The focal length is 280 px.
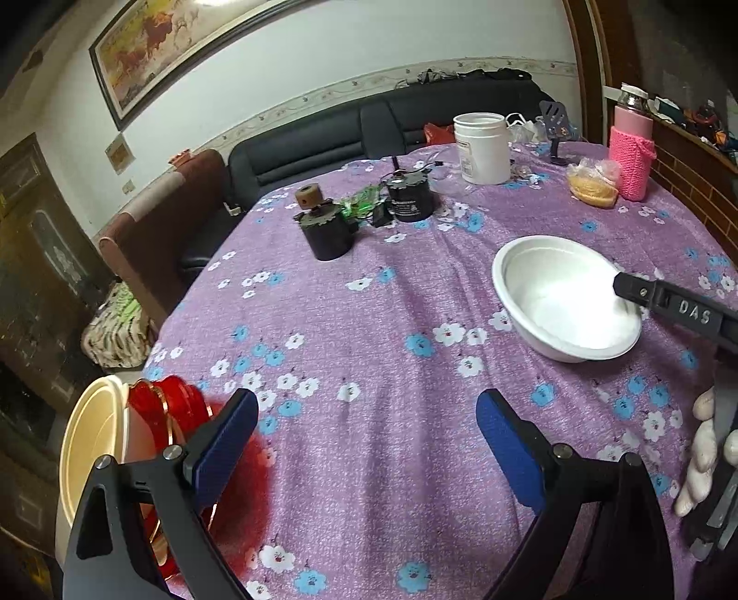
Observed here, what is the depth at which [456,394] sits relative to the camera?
0.193 metres

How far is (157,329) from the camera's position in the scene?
1.208 m

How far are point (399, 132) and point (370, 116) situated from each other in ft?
0.532

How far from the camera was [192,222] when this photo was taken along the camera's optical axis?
1.232 meters

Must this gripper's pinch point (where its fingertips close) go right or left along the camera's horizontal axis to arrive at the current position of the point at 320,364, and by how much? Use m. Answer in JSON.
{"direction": "left", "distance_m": 0.042}

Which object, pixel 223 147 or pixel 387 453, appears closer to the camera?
pixel 387 453

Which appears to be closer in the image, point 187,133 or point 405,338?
point 405,338

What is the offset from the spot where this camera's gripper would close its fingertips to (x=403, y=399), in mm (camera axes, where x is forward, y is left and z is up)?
(70, -26, -31)

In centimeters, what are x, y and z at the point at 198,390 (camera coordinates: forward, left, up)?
(20.0, 14.2, -6.7)

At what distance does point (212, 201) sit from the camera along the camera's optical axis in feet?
4.515

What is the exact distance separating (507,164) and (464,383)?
0.352 m

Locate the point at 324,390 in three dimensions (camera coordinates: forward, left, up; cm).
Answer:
(22.6, 3.6, -6.6)

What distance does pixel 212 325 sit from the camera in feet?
1.076

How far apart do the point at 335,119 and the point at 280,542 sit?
4.909 feet

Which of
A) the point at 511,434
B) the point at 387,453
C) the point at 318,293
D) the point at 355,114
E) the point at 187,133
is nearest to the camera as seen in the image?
the point at 511,434

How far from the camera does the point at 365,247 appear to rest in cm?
34.4

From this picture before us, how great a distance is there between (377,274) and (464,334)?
0.117 meters

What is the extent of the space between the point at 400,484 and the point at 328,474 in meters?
0.052

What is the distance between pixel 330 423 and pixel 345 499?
6.1 cm

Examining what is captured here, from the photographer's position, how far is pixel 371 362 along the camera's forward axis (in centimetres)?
23.3

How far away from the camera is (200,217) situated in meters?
1.291

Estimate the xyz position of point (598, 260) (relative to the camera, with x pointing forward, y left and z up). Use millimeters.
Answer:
(185, -201, 44)

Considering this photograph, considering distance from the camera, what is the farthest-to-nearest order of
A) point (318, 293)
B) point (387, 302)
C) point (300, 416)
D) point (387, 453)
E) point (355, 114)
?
point (355, 114) → point (318, 293) → point (387, 302) → point (300, 416) → point (387, 453)

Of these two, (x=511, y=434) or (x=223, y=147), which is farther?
(x=223, y=147)

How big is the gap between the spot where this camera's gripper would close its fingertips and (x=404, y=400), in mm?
80

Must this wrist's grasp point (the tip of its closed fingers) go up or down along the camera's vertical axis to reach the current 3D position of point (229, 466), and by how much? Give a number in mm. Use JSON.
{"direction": "down", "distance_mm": 19}

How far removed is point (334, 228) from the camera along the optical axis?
332 mm
